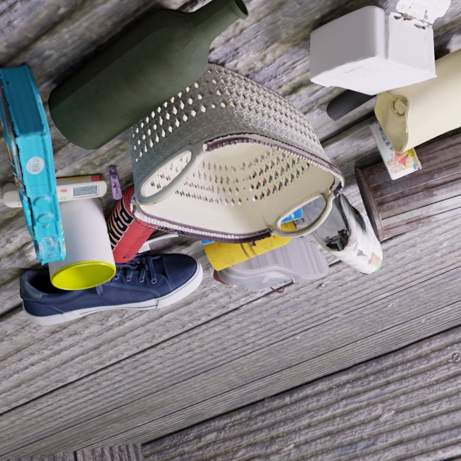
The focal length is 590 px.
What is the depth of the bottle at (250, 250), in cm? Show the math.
Edge pixels: (206, 254), (296, 229)
Physical size across the line of sight ≈ 15.5 cm
Size in the image = √((296 - 206)² + (254 - 229)²) = 93 px
Depth = focal length × physical size / size in the image = 590 × 15.5 / 93 = 98.3 cm
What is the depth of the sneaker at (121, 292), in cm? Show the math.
Edge pixels: (21, 298), (203, 275)
Physical size across the line of sight ≈ 29.4 cm
Size in the image = √((203 - 21)² + (298 - 275)²) = 183 px
Depth = focal length × physical size / size in the image = 590 × 29.4 / 183 = 94.8 cm
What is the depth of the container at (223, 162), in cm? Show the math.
Edge pixels: (133, 179), (344, 179)
Physical size across the line of sight ≈ 24.2 cm
Size in the image = 344 - 133 = 211 px
Depth = focal length × physical size / size in the image = 590 × 24.2 / 211 = 67.7 cm
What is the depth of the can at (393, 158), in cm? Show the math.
Edge pixels: (375, 121), (399, 178)
Physical size across the line of sight ≈ 8.5 cm
Size in the image = √((399 - 375)² + (178 - 121)²) = 62 px
Depth = focal length × physical size / size in the image = 590 × 8.5 / 62 = 80.9 cm
